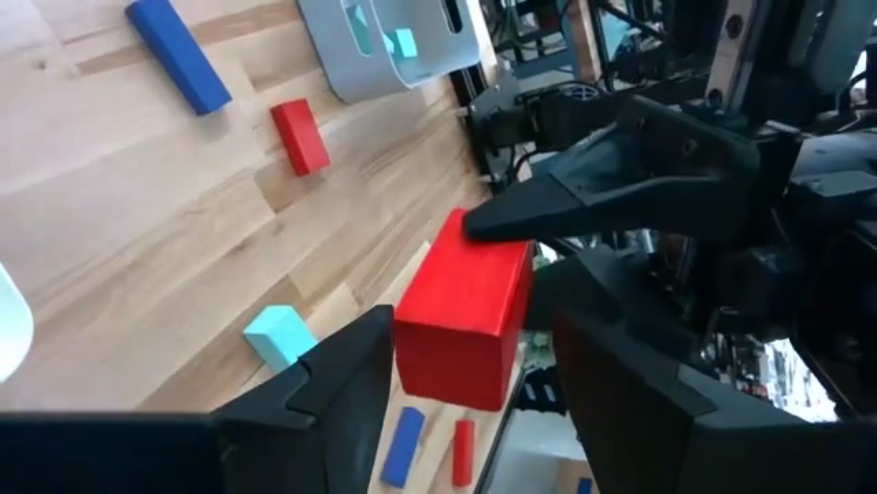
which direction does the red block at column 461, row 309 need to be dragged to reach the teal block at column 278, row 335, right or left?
left
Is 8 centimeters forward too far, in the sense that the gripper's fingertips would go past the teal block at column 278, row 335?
no
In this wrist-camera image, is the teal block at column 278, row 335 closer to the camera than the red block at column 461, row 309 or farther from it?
farther
